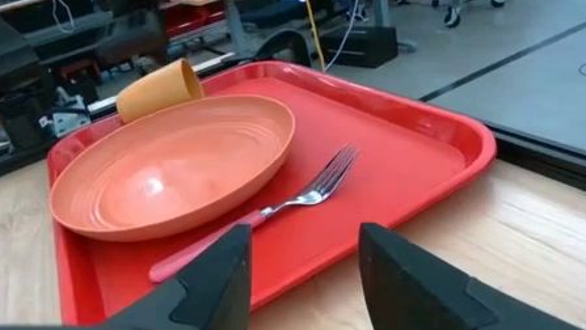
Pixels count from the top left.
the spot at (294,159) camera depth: 16.5 in.
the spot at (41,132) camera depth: 22.2 in.
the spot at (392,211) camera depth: 11.5 in.
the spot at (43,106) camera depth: 22.3 in.
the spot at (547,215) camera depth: 11.5 in.
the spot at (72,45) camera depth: 139.8 in.
